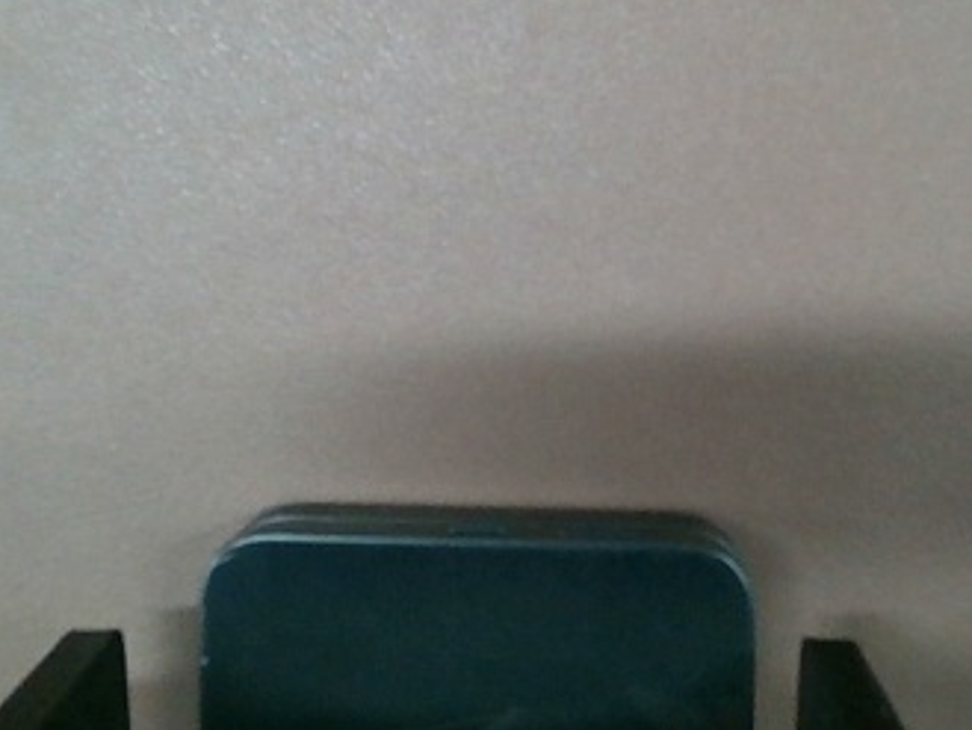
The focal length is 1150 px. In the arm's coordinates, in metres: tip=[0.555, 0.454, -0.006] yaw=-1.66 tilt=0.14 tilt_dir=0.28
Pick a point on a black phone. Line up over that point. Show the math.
Black phone: pixel (474, 616)
Going straight down, the gripper lands at: (472, 666)
Offset right in the image ≈ 0.002 m
Offset up in the image ≈ 0.012 m
Image right, in the arm's axes = (cos(yaw), sin(yaw)) = (cos(-1.66), sin(-1.66)) = (-0.089, -0.996)
Image up, in the arm's axes = (-sin(yaw), cos(yaw)) = (0.996, -0.089)
Move = offset right × image right + offset up × image up = 0.002 × (-0.089, -0.996) + 0.012 × (0.996, -0.089) = (0.012, -0.003) m
Target = tip + move = (0.555, 0.454) + (0.012, -0.003) = (0.567, 0.451) m
Distance to move = √(0.012² + (-0.003)²) = 0.012 m
Already lined up (within 0.02 m)? 0.012 < 0.02, so yes
